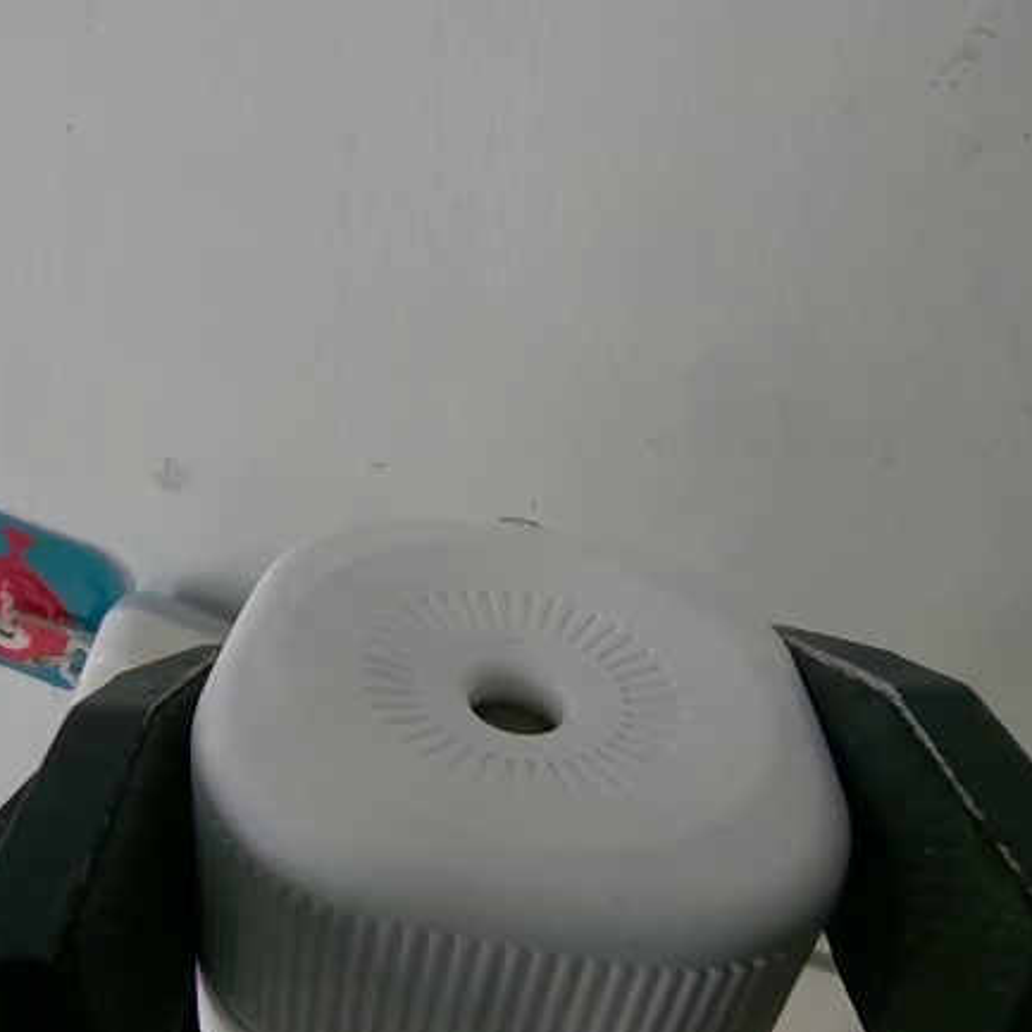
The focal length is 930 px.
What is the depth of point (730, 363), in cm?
21.6
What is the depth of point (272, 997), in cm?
7.1
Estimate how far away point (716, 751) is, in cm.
7.7
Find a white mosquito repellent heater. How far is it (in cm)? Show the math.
Pixel: (523, 835)
Endpoints: (199, 834), (847, 834)
Apparent size = 847 − 199 = 648 px
Real size ≈ 5.1 cm
Depth = focal length × real size ÷ apparent size = 930 × 5.1 ÷ 648 = 7.3 cm
